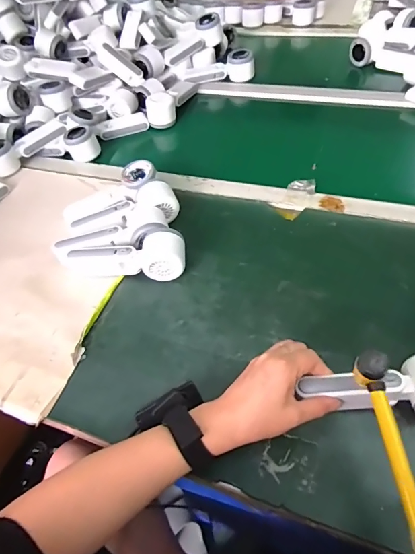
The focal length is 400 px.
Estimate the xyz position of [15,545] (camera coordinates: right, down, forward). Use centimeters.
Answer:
(-15.0, 20.9, 31.4)

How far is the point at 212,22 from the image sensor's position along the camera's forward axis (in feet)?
2.894

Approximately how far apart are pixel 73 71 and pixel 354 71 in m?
0.640

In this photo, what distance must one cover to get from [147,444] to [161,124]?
0.651m

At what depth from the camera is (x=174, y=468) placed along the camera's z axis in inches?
14.20

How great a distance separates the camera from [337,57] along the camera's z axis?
3.791ft

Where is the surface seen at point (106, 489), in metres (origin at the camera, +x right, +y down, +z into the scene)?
(-0.086, 0.180, 0.344)

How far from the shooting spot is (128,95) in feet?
2.787

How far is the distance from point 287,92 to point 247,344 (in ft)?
2.148

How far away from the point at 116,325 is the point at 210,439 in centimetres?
21.9

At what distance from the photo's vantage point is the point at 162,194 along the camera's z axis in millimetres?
595

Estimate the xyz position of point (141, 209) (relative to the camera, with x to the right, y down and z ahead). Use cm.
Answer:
(-10.0, -10.3, 59.4)

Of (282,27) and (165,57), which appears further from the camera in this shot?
(282,27)

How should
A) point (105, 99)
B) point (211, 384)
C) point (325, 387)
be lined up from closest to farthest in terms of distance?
point (325, 387) < point (211, 384) < point (105, 99)

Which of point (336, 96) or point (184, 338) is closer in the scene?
point (184, 338)

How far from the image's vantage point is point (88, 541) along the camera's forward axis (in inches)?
13.35

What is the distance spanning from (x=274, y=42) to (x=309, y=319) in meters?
1.003

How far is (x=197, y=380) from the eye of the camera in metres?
0.455

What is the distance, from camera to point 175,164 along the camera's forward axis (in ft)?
2.936

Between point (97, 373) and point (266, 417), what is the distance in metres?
0.215

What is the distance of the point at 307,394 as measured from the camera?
0.400 metres

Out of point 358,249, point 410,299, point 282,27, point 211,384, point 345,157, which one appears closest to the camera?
point 211,384

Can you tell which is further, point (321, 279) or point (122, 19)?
point (122, 19)
